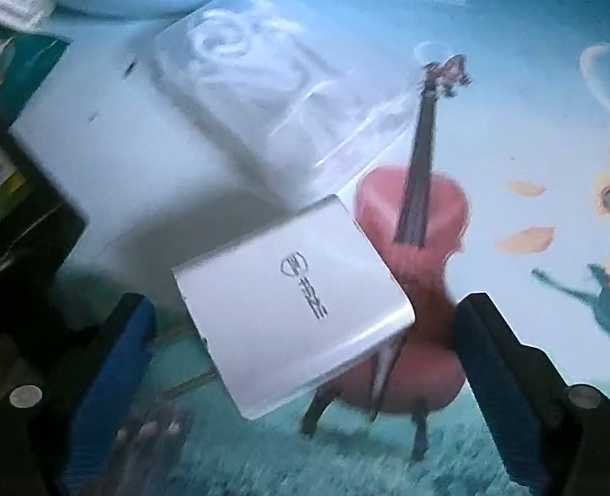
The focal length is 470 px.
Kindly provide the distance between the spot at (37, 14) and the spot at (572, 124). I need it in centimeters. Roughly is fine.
23
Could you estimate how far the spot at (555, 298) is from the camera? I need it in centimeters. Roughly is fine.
12
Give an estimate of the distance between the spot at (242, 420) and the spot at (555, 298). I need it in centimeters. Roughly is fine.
9
